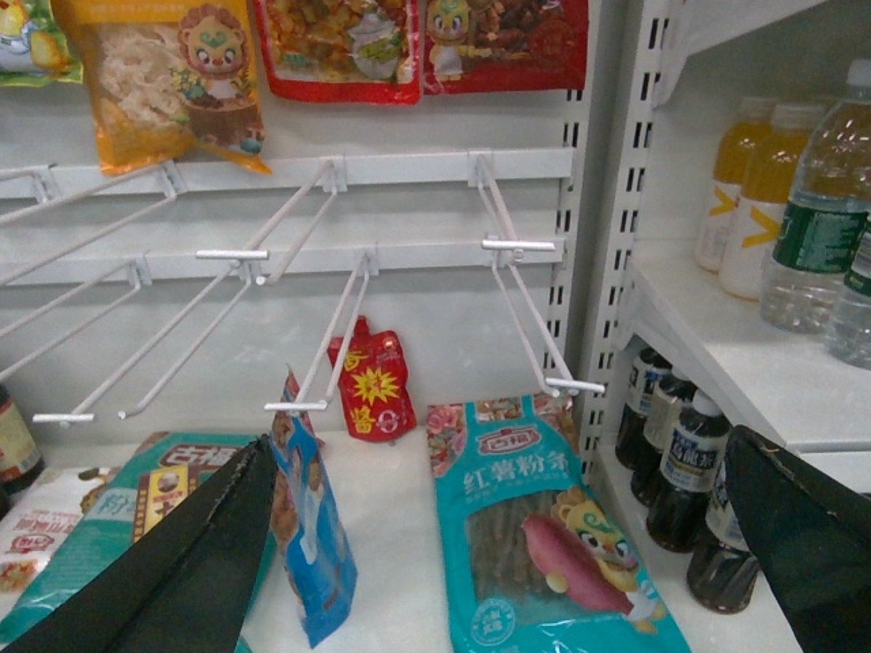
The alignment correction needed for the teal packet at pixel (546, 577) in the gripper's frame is 8 cm to the right and 37 cm down.
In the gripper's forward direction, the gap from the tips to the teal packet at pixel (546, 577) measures 24 cm.
